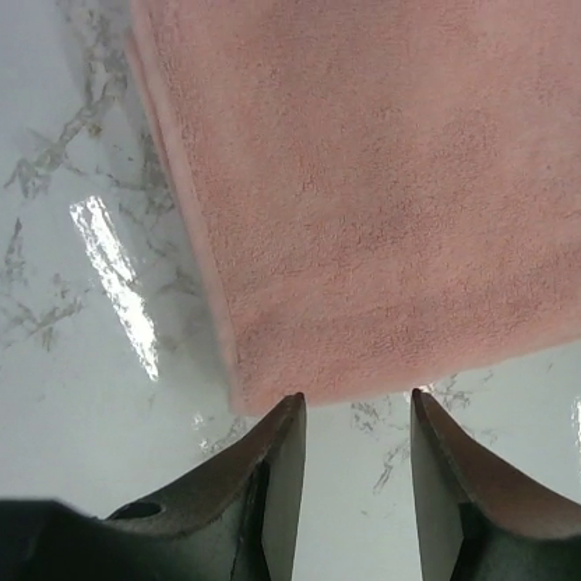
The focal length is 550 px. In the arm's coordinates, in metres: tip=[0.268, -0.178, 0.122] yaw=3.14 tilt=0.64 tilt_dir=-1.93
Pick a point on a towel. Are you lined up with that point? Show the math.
Towel: at (429, 189)
Going straight down, the gripper lands at: (300, 317)
Error right in the image ≈ 0.056 m
Error up in the image ≈ 0.055 m
Image right, in the arm's axes = (cos(yaw), sin(yaw)) = (cos(3.14), sin(3.14)) = (-1.000, 0.002)
Image up, in the arm's axes = (-sin(yaw), cos(yaw)) = (-0.002, -1.000)
Move = error right × image right + error up × image up = 0.056 × (-1.000, 0.002) + 0.055 × (-0.002, -1.000) = (-0.056, -0.055) m
Target = tip + move = (0.268, -0.178) + (-0.056, -0.055) = (0.212, -0.233) m
Length of the move = √((-0.056)² + (-0.055)²) = 0.078 m
Lined up (within 0.02 m)? 0.078 ≥ 0.02, so no
